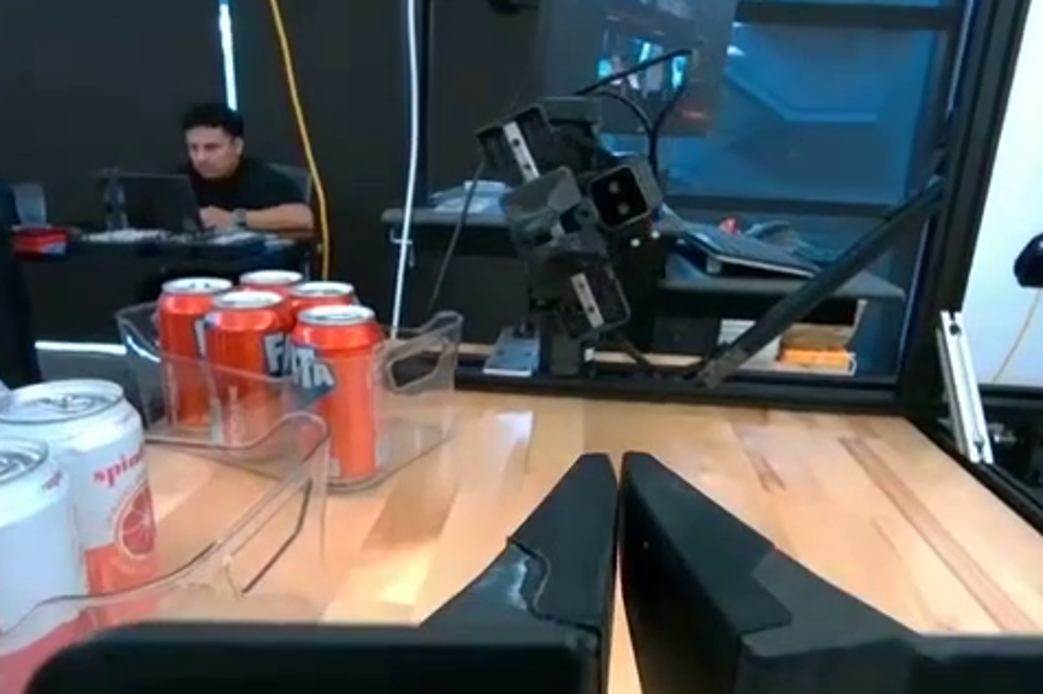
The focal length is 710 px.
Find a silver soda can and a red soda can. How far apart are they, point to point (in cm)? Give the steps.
Silver soda can: at (73, 413), depth ≈ 32.1 cm
Red soda can: at (249, 348), depth ≈ 53.0 cm
Gap across the image ≈ 3.5 cm
Depth gap = 53.0 - 32.1 = 20.9 cm
Straight-line distance = sqrt(gap across the image^2 + depth gap^2) = sqrt(3.5^2 + 20.9^2) = 21.2 cm
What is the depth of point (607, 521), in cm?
8.0
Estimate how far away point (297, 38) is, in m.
2.745
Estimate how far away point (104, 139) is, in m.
2.880
